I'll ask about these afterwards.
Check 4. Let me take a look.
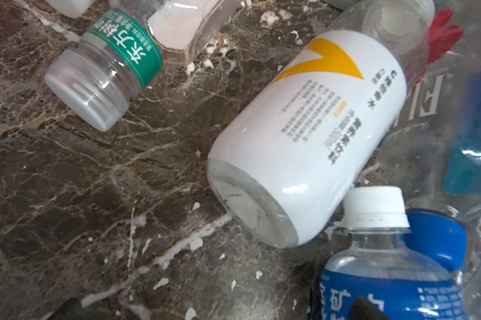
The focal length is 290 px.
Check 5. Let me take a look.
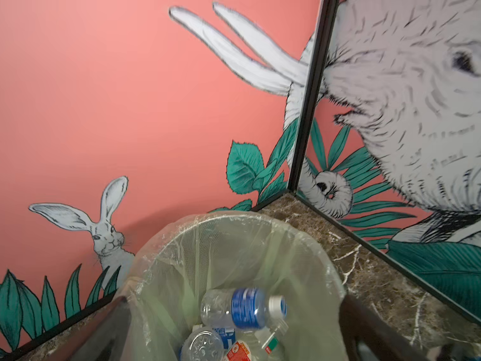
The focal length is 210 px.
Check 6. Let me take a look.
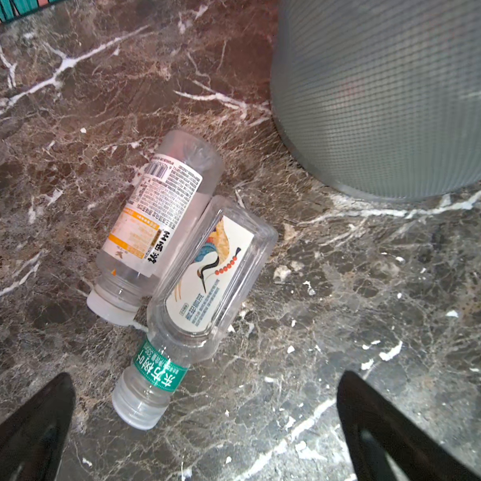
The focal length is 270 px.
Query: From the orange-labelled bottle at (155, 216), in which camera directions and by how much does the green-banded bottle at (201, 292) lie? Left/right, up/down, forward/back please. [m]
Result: Right by 0.034 m / down by 0.049 m / back by 0.017 m.
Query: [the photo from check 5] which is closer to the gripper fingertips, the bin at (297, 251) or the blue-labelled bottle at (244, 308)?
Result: The bin.
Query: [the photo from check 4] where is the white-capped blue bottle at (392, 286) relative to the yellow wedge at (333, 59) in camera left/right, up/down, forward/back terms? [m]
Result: Right by 0.019 m / down by 0.100 m / back by 0.018 m.
